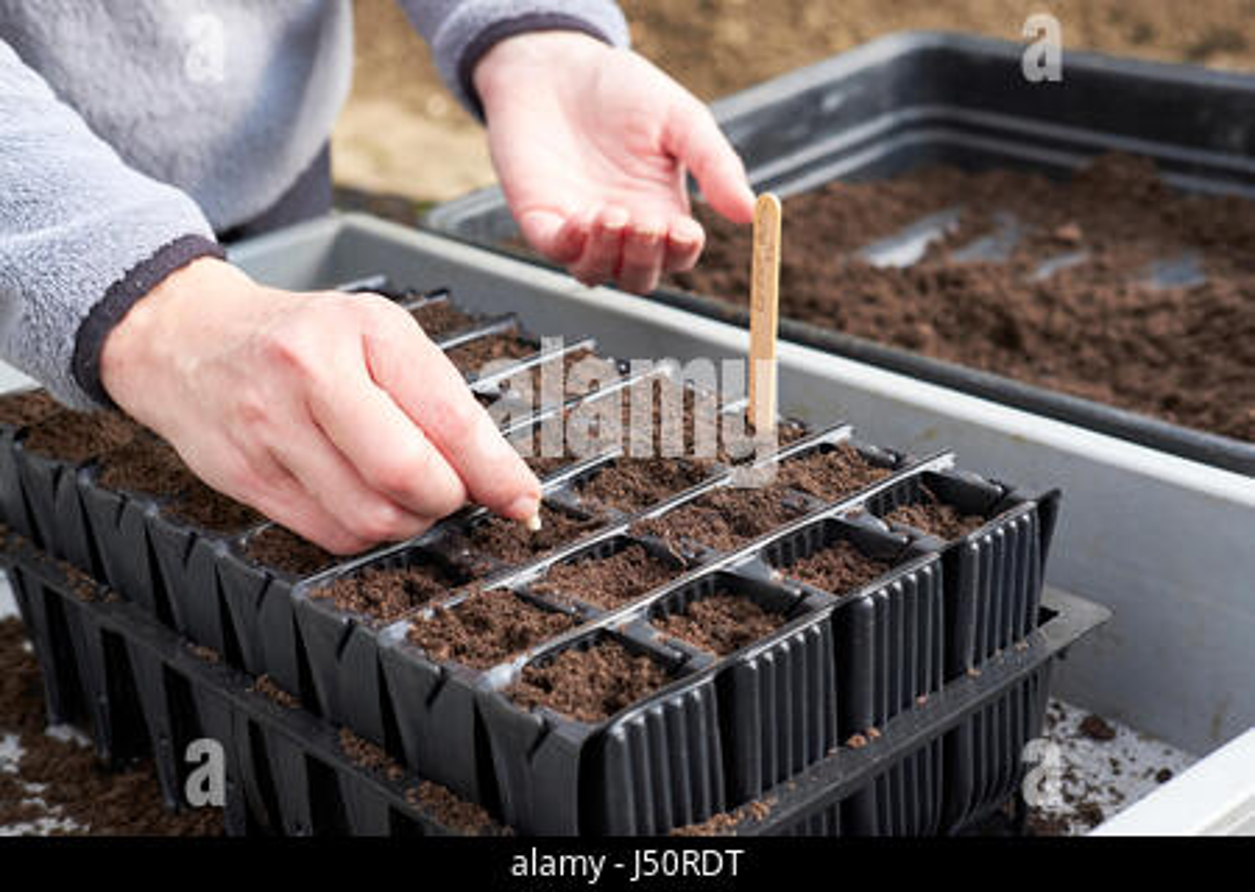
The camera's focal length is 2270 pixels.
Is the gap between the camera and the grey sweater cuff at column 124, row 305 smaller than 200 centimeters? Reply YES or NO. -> YES.
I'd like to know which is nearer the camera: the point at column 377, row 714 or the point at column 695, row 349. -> The point at column 377, row 714.
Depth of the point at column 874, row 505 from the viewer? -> ~82.1 centimeters.
